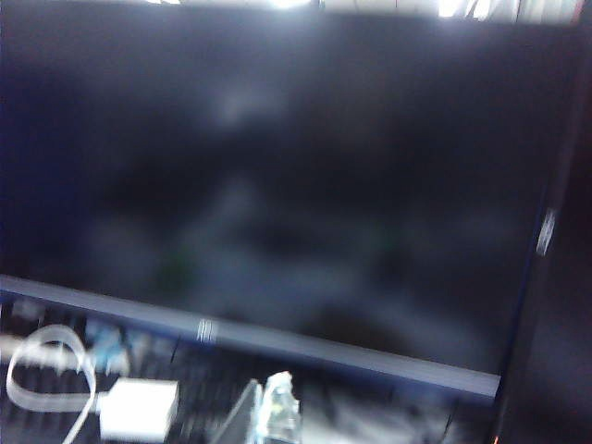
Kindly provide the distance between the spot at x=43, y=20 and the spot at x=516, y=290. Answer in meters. About 0.56 meters
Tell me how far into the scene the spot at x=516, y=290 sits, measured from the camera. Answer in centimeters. About 40 centimeters
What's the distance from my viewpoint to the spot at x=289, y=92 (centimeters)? About 42 centimeters
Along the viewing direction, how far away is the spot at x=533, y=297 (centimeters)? About 40 centimeters
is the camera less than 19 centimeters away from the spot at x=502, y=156 No
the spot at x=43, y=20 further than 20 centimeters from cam Yes
